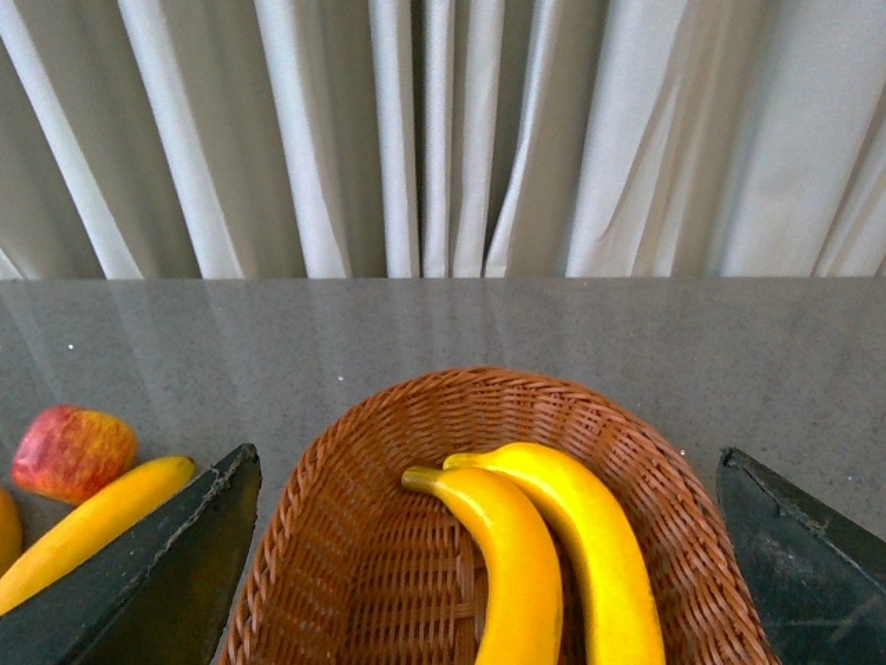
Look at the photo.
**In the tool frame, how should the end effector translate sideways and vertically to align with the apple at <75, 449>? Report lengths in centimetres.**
left: 24.9, down: 17.2

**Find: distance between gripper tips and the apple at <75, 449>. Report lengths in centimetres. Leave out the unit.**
36.0

